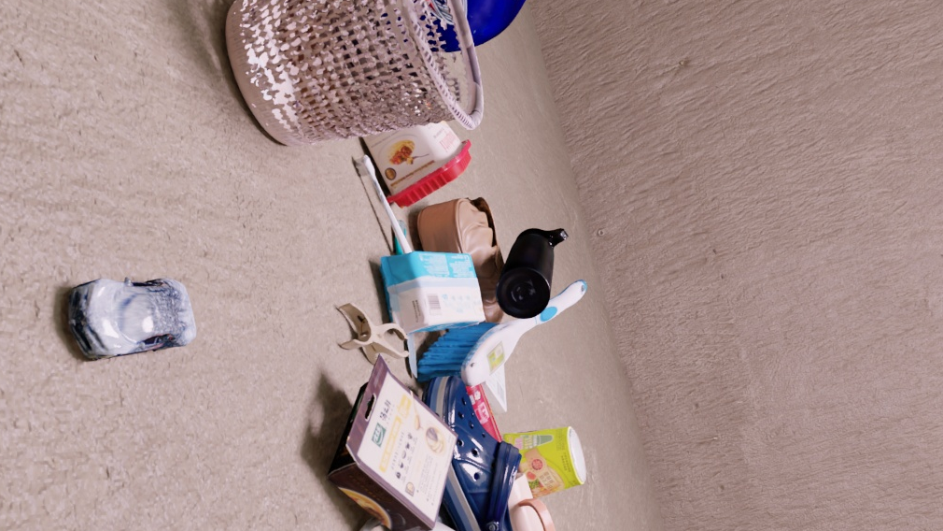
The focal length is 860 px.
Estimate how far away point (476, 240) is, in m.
1.15
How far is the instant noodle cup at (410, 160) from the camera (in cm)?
108.6
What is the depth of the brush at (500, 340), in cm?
111.7
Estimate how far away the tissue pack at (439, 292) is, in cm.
101.7
